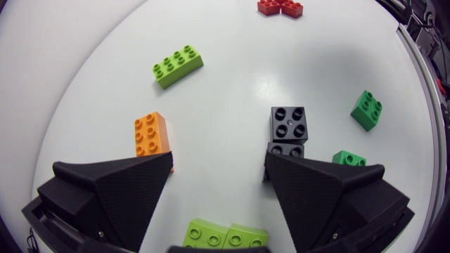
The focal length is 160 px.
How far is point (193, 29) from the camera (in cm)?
25.9
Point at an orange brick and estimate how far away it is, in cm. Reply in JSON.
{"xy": [151, 133], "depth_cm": 14.6}
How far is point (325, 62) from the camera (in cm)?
17.0
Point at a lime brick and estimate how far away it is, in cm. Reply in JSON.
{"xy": [177, 65], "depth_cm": 19.0}
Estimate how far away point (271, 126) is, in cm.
13.6
